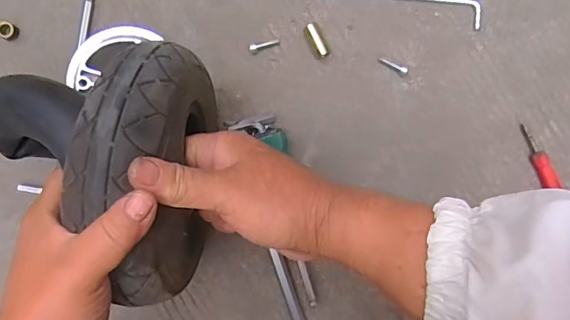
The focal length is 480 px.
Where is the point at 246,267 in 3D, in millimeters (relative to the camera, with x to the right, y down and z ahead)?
(-36, 98, 435)

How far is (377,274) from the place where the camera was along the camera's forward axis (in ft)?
0.800

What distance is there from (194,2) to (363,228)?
0.287 metres

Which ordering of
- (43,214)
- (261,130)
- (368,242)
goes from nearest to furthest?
(368,242) → (43,214) → (261,130)

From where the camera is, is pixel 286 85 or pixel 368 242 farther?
pixel 286 85

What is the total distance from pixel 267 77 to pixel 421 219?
0.779 feet

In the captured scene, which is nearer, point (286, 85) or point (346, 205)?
point (346, 205)

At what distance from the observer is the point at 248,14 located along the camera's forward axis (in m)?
0.436

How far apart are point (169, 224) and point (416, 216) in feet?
0.454

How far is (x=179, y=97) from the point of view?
0.941 ft

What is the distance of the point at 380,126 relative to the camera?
435 mm

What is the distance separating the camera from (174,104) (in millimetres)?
280

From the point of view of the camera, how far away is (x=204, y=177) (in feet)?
0.853

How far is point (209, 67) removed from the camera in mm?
434

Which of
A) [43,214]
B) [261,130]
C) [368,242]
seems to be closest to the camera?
[368,242]

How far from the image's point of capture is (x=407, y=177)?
434 millimetres

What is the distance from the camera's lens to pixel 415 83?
43.6 centimetres

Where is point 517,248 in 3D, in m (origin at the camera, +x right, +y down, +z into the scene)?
(0.096, 0.037, 0.198)

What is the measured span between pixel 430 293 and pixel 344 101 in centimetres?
23.9

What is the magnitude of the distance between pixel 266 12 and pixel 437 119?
18.5 cm

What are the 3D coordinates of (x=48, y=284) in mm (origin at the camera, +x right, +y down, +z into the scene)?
(-124, 65, 250)

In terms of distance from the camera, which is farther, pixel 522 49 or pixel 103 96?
pixel 522 49

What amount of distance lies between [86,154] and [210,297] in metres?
0.228
